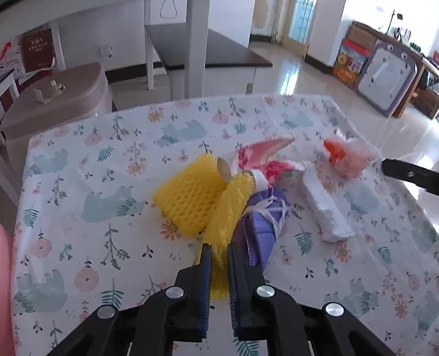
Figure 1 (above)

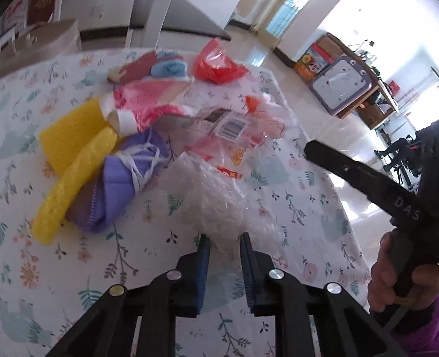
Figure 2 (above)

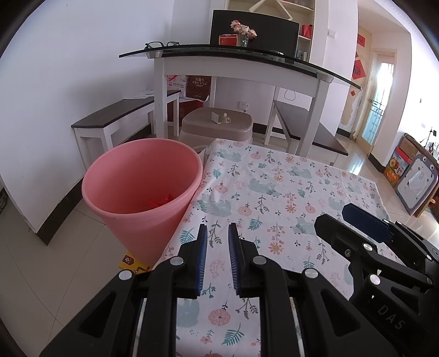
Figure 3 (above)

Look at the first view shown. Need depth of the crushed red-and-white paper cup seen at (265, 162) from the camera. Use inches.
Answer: Roughly 8.0 inches.
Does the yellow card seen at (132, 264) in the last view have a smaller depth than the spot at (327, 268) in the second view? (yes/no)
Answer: No.
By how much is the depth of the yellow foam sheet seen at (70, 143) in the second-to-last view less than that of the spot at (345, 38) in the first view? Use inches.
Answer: 65.7 inches.
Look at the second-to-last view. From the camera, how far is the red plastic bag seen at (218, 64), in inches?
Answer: Roughly 10.2 inches.
